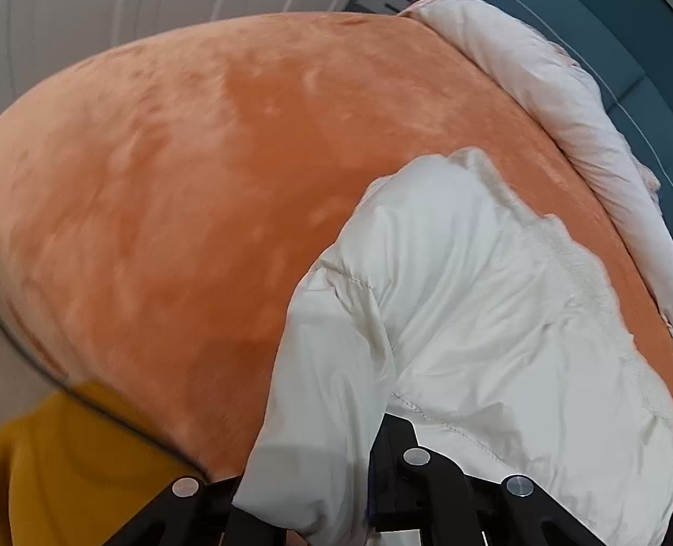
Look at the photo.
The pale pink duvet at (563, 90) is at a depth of 0.69 metres.
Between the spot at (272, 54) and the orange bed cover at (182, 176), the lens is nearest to the orange bed cover at (182, 176).
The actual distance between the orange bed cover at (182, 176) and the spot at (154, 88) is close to 0.13 metres.
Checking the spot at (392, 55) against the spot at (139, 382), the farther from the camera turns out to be the spot at (392, 55).
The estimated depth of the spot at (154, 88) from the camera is 0.23 metres.
